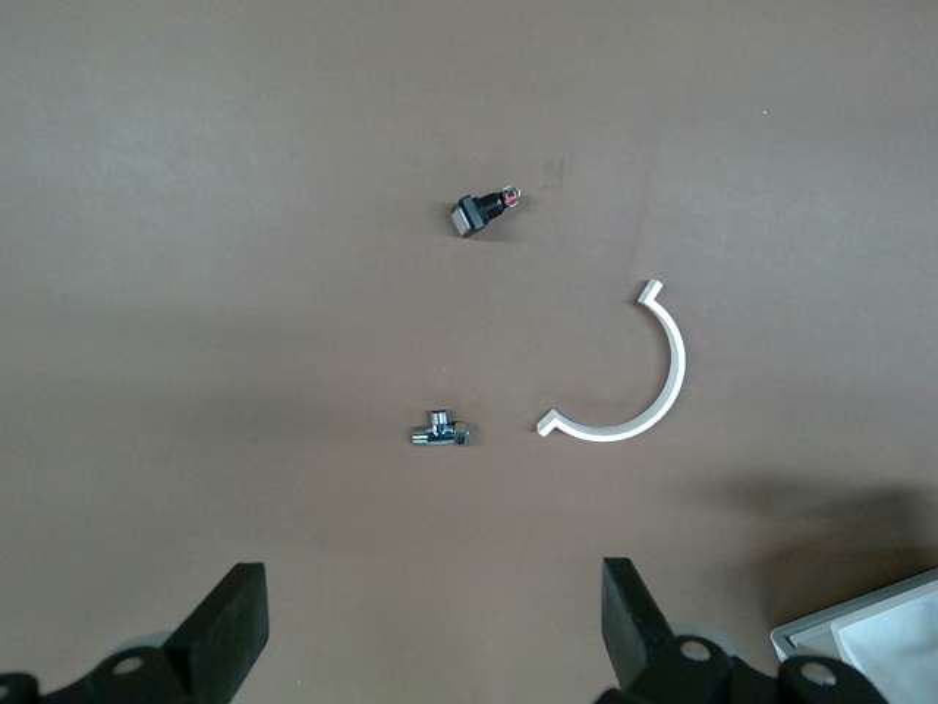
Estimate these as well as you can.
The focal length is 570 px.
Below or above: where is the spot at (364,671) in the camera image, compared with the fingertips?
The spot at (364,671) appears below the fingertips in the camera image.
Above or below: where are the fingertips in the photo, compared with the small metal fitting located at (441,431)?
The fingertips appear below the small metal fitting located at (441,431) in the photo.
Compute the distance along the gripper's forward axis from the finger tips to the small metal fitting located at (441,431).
Around 0.419 m to go.
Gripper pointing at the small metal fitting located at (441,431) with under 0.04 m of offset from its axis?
no
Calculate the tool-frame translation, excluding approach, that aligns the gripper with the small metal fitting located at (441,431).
Shift 0.023 m to the left and 0.050 m down.
